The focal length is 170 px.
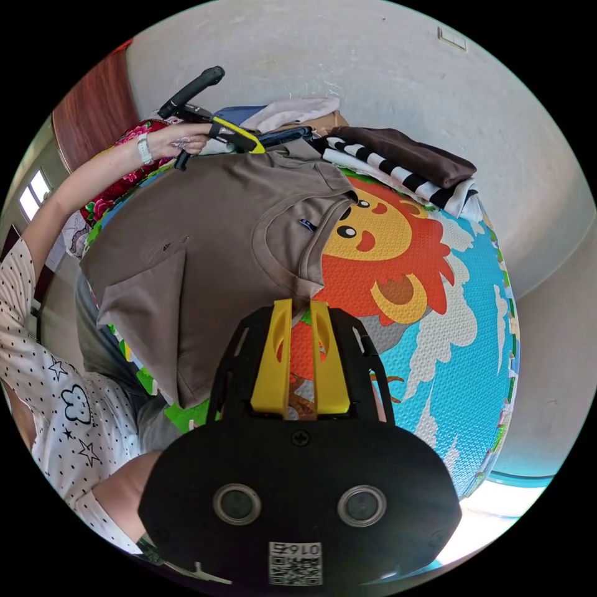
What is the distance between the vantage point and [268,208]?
1.087ft

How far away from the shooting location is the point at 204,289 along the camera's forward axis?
0.254 meters

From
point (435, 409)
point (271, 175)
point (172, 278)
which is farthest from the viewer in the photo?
point (271, 175)

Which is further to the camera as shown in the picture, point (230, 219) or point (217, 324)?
point (230, 219)

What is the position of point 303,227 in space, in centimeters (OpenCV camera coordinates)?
(0.5, -13.7, 29.9)

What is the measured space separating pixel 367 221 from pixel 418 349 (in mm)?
249

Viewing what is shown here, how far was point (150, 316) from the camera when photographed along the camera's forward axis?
0.755 ft

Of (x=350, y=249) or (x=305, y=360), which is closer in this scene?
(x=305, y=360)

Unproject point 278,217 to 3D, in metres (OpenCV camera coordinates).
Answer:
(-0.042, -0.166, 0.315)

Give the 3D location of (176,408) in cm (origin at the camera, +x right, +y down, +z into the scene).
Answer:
(-17.4, 14.6, 18.4)

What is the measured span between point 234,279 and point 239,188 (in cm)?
29.6

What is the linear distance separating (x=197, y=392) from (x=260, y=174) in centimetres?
51.8

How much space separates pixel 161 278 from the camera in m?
0.266

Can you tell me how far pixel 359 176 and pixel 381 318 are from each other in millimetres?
441

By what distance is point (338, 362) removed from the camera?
0.075 meters

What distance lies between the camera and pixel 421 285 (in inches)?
9.57

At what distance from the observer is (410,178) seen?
0.311 metres

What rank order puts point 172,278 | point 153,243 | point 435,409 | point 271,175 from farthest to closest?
point 271,175 > point 153,243 > point 172,278 > point 435,409

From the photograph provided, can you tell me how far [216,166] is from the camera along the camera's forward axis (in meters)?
0.490

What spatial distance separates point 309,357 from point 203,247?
27.4 centimetres

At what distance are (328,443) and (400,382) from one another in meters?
0.192

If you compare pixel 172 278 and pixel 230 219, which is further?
pixel 230 219

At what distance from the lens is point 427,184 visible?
0.992 feet
